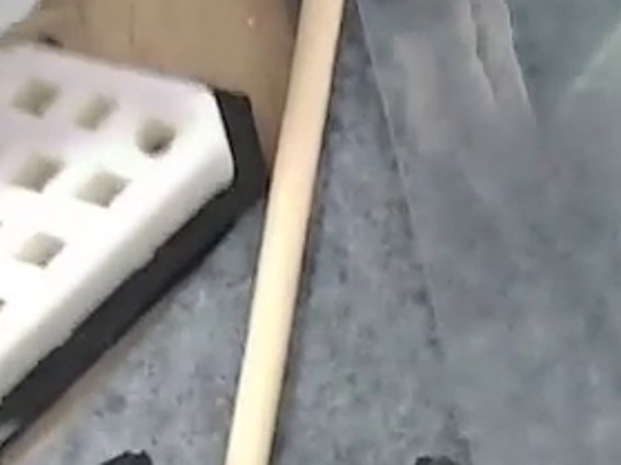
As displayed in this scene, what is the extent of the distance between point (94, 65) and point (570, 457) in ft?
0.26

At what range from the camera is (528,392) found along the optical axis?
13.2 centimetres

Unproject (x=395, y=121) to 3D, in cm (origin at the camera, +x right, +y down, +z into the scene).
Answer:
(1.1, -1.5, 13.7)

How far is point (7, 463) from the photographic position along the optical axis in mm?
131

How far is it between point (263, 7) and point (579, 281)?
0.182 ft

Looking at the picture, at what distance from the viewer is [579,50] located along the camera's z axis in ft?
0.45

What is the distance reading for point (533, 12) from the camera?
139 millimetres

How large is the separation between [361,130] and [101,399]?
0.05 metres

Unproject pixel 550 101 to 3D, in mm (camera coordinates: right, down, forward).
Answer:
(31, -17, 137)

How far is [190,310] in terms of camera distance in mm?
134

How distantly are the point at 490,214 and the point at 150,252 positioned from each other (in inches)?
1.77

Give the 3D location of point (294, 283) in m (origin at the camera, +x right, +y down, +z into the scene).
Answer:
(-0.002, 0.007, 0.132)

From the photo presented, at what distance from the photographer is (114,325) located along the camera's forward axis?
0.428ft

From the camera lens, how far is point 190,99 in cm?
12.6

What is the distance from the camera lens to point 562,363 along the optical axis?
5.21 inches

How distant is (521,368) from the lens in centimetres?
13.2

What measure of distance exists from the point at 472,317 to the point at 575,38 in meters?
0.04
